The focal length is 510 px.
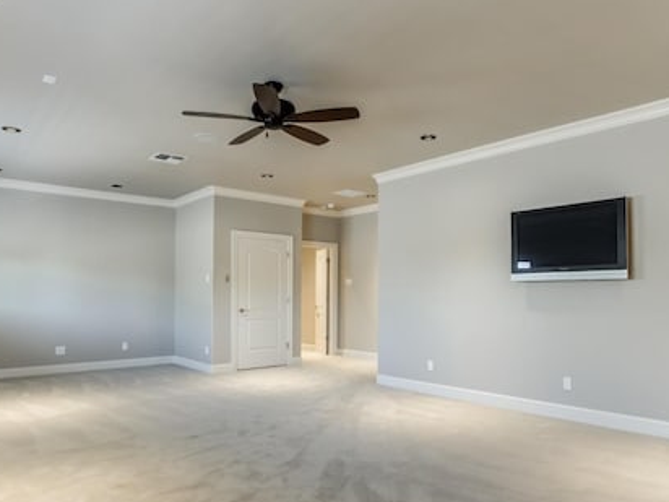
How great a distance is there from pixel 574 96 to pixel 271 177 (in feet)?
13.3

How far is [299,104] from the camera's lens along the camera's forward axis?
177 inches

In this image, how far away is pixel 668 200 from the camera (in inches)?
172

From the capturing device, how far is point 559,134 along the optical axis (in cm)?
511

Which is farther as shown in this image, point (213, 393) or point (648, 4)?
point (213, 393)

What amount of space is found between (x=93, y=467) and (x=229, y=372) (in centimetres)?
422

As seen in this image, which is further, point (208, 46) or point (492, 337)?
point (492, 337)

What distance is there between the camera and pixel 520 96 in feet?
14.2

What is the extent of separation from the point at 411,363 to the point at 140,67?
4.45 metres

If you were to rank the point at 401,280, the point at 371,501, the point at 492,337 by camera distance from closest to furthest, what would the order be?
the point at 371,501 → the point at 492,337 → the point at 401,280

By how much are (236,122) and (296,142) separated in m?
0.74

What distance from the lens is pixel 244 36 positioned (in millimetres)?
3380

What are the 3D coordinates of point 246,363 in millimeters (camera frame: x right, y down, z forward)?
(-1407, 1796, 8065)

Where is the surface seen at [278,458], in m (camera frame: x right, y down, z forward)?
(-0.42, 1.56, 3.73)

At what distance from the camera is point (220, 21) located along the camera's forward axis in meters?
3.22

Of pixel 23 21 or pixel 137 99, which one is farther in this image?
pixel 137 99

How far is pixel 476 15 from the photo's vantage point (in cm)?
311

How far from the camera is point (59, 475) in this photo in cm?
341

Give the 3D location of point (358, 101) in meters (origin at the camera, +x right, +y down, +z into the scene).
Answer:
(0.20, -1.24, 4.41)

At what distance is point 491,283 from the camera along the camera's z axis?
18.4ft

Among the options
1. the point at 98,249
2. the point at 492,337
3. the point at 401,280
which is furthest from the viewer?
the point at 98,249

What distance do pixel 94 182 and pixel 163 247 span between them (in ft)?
5.41

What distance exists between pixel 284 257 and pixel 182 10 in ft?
19.0
